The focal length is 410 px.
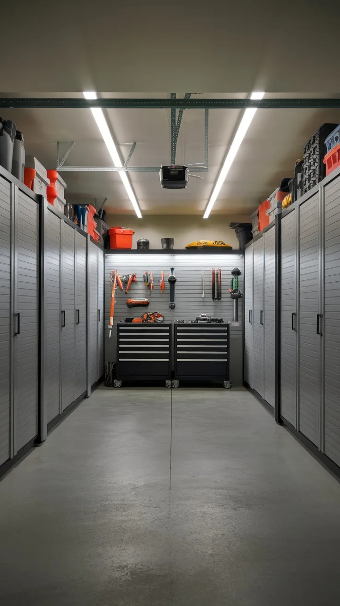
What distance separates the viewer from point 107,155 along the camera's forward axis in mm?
4977

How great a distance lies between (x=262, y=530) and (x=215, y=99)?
2802mm

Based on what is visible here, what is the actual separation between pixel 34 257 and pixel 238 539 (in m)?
2.68

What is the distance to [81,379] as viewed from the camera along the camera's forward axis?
5371 mm

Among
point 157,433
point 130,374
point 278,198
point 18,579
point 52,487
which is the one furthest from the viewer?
point 130,374

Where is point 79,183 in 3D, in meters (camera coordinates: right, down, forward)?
(-1.31, -1.74, 5.97)

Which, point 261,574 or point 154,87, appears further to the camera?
point 154,87

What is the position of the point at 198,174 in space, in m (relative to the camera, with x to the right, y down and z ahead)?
(0.39, -1.74, 5.57)

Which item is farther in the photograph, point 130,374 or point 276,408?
point 130,374

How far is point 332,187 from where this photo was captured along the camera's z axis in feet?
9.91

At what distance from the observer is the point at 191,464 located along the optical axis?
10.4 feet

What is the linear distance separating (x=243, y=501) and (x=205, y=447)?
105 centimetres

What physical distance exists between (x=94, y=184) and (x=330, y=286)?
13.4 ft

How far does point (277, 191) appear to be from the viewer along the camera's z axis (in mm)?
4820

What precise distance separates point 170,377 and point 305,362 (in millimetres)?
3318

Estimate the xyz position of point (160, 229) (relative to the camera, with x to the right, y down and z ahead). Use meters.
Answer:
(-0.18, -1.43, 7.99)

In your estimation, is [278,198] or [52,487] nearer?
[52,487]

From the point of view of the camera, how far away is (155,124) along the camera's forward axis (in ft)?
13.4

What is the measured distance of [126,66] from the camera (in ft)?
8.98

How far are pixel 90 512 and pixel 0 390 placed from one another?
103cm

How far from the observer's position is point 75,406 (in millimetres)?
5051

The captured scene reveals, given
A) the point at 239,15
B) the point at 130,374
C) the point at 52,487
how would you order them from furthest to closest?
the point at 130,374
the point at 52,487
the point at 239,15

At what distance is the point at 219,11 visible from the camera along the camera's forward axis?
89.4 inches
